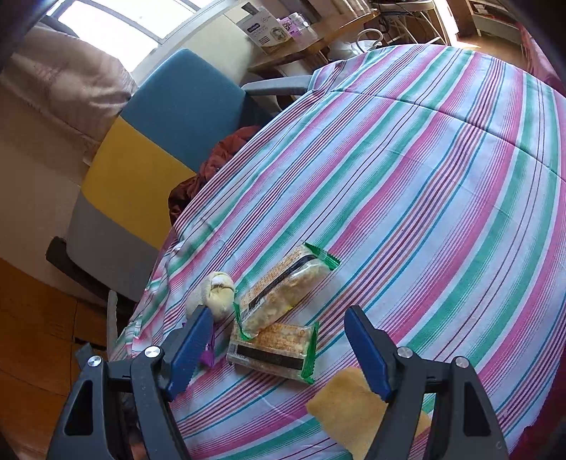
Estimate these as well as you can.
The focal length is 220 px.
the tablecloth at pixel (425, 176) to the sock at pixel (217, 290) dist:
25.4 cm.
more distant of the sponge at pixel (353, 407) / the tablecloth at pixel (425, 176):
The tablecloth.
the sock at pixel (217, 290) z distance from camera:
23.6 cm.
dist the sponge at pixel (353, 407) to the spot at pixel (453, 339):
8.7 cm.
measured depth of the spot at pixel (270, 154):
35.2 cm.
